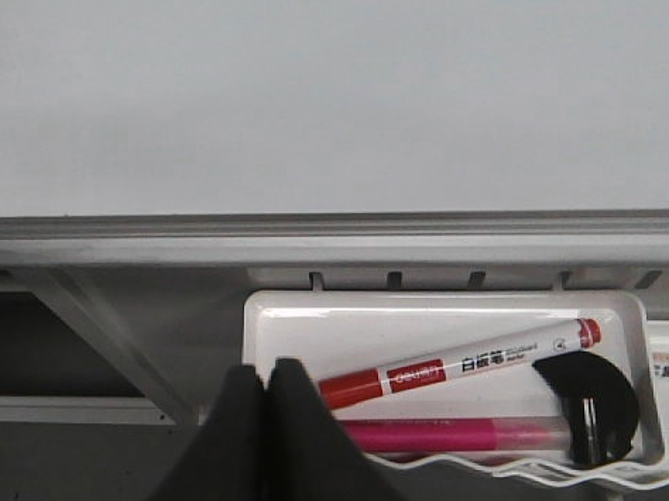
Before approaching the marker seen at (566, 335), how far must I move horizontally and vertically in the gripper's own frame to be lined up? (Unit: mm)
152 right / 102 down
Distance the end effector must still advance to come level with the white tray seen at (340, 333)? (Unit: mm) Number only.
228
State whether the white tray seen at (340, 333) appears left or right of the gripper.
right
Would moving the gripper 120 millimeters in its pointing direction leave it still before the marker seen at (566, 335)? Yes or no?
Yes.
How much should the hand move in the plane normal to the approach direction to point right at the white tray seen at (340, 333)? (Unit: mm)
41 right / 113 down
